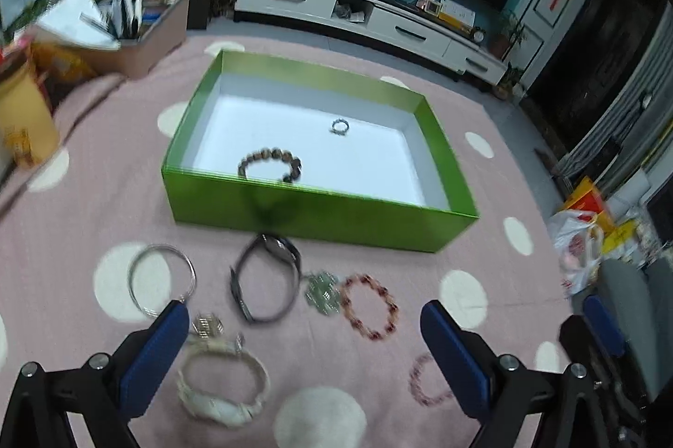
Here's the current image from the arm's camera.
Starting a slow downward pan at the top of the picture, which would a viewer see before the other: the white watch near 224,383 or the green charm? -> the green charm
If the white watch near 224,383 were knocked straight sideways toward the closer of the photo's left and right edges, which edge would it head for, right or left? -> left
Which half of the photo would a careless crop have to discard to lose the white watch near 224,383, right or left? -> left
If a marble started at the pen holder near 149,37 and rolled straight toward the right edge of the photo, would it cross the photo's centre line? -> yes
